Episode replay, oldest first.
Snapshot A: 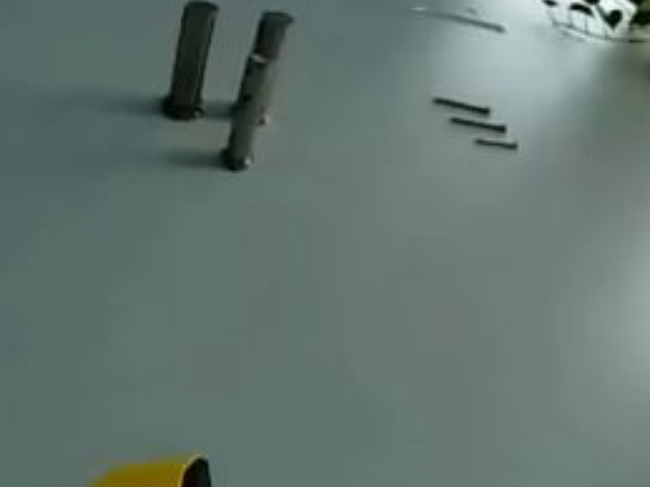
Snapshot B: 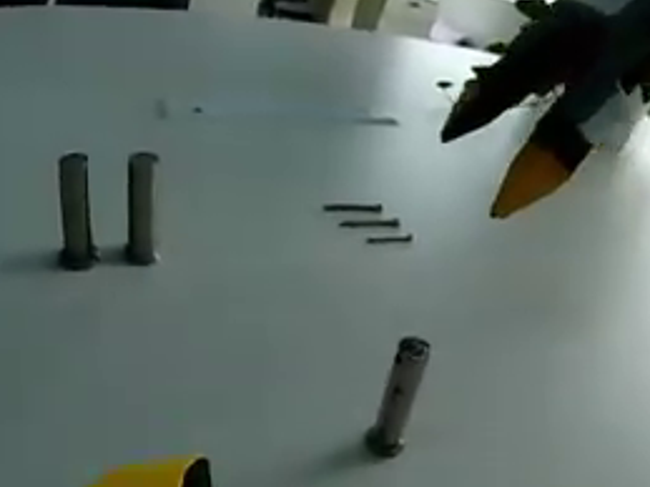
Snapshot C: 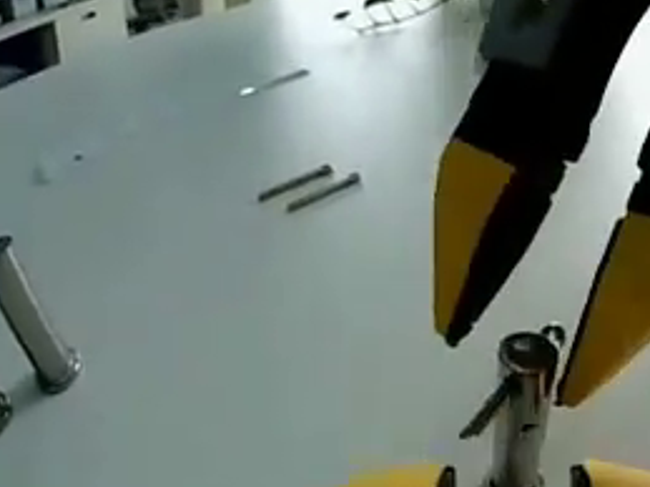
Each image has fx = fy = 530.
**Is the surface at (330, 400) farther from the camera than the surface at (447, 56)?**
No

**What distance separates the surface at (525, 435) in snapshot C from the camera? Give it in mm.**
~122 millimetres

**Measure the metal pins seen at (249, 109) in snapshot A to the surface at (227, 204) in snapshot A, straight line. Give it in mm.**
~48 millimetres

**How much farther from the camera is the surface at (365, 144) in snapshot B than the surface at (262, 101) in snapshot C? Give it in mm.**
86 millimetres

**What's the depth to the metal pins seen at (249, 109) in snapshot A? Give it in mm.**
~264 millimetres

